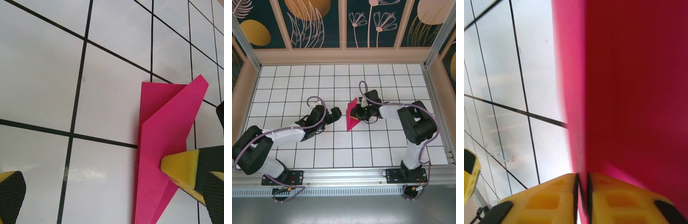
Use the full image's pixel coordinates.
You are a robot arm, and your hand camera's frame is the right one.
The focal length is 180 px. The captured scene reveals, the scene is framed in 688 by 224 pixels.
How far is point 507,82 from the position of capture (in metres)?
0.191

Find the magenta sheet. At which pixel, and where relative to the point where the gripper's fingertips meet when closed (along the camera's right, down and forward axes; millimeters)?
(653, 93), offset (29, -43, -16)

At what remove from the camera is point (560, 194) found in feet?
0.225

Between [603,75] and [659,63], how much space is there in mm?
28

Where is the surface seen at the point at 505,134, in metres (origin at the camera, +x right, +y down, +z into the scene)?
(-0.090, 0.029, 0.235)

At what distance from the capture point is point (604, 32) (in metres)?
0.086

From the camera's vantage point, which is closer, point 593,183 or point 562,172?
point 593,183

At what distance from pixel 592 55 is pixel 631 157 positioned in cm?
5.5

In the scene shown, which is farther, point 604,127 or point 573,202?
point 604,127

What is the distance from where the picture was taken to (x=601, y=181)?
0.254 ft

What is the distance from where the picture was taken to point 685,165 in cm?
7.4

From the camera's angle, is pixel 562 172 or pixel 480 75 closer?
pixel 562 172

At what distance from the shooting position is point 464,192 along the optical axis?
193 millimetres

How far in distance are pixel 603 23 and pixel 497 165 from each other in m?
0.290

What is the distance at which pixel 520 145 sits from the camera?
0.204 metres

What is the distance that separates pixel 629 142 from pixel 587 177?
0.090 ft

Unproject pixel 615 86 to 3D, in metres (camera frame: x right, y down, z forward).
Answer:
(0.019, -0.012, 0.089)

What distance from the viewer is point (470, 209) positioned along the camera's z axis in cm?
68.9
